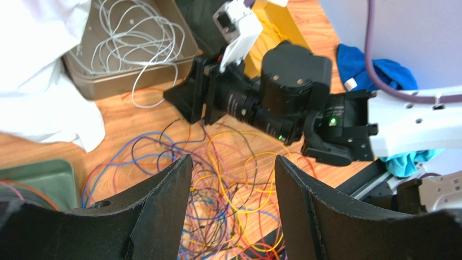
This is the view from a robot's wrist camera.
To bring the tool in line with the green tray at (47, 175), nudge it left.
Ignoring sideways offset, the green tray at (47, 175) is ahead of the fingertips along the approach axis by 5.8 cm.
